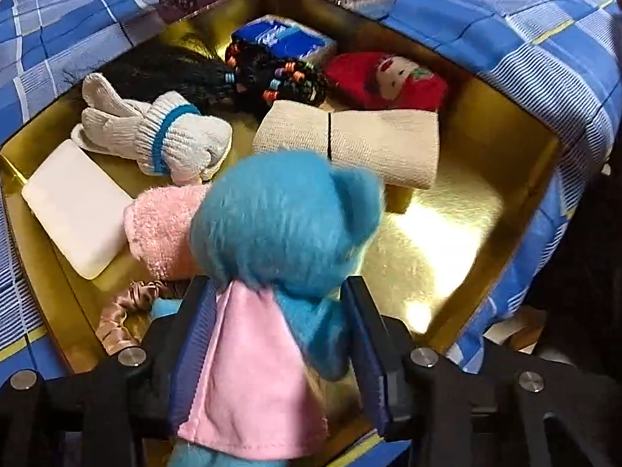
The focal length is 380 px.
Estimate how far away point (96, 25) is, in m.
0.383
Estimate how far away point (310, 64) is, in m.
0.258
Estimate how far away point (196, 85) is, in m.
0.251
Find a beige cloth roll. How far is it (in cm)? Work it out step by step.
Location: (398, 143)
Edge pixels: (258, 128), (438, 151)
Span in pixels = √((438 − 258)² + (151 − 128)²) = 181 px
Actual span ≈ 10.4 cm
Depth = focal length × actual span / span in pixels = 380 × 10.4 / 181 = 21.8 cm
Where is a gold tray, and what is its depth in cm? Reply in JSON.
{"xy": [445, 243], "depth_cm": 20.6}
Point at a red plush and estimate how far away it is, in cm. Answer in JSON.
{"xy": [374, 80], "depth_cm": 25.0}
